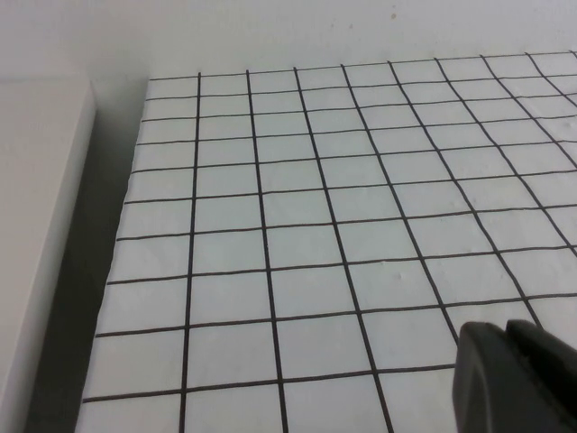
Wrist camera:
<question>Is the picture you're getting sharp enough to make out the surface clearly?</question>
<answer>Yes, the surface is in fairly clear focus under soft, even light.</answer>
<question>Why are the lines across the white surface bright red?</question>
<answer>They aren't red; they're black.</answer>
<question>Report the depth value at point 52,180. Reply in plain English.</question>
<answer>It's about 43.9 centimetres away.</answer>
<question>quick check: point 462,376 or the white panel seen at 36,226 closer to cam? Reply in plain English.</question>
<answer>Should be point 462,376.</answer>
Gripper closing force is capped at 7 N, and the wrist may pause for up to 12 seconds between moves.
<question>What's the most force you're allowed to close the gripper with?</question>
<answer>7 N</answer>
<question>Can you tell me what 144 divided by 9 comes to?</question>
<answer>It's 16.</answer>
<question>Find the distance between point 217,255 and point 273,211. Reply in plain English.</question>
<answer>5.9 centimetres</answer>
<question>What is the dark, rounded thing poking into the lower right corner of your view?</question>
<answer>It looks like part of a gripper, probably your own finger or jaw.</answer>
